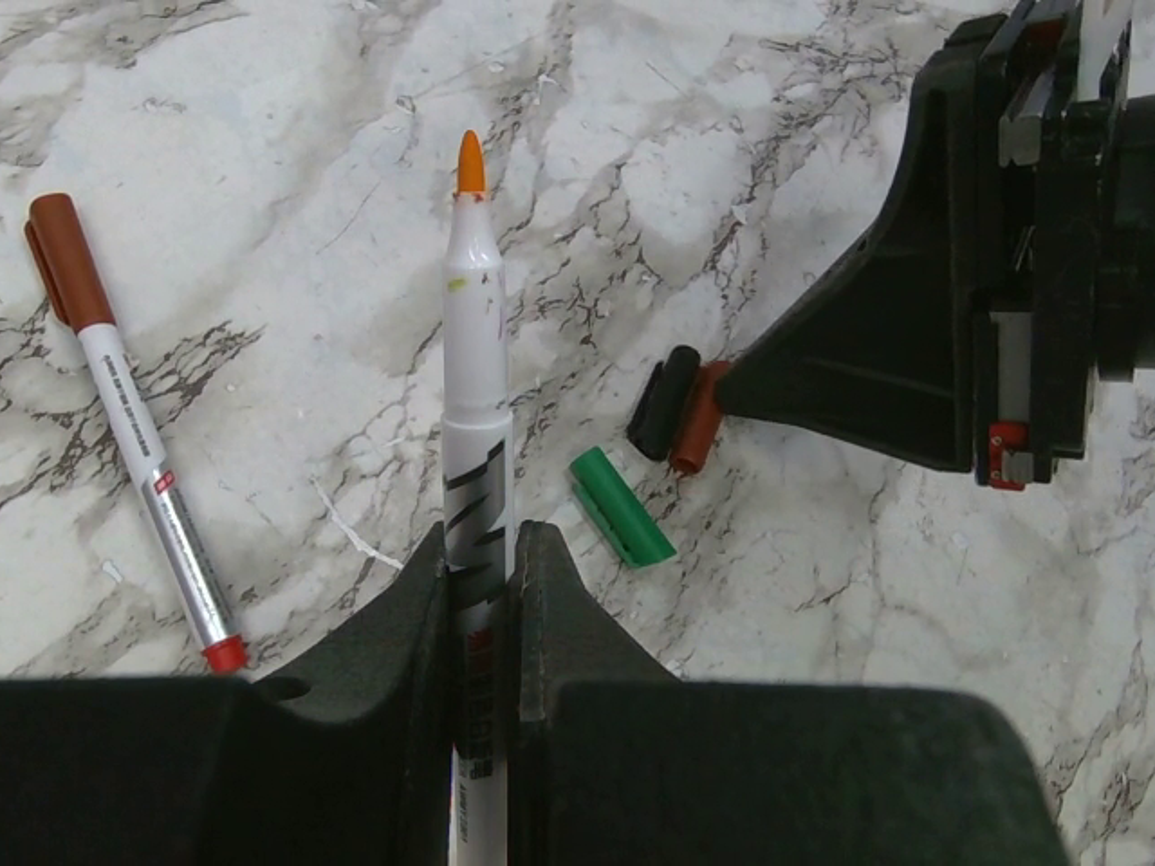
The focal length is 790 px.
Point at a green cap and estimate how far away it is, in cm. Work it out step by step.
Pixel: (612, 506)
Edges: (578, 459), (654, 562)
Span in the image = √((654 - 578)² + (562 - 459)²) = 128 px
True span ≈ 3.9 cm
Depth = focal length · true span / span in the image = 790 · 3.9 / 128 = 24.1 cm
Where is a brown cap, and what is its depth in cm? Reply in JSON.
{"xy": [55, 233], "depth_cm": 21.4}
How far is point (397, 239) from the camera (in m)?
0.257
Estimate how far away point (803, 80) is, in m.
0.342
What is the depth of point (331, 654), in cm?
8.6
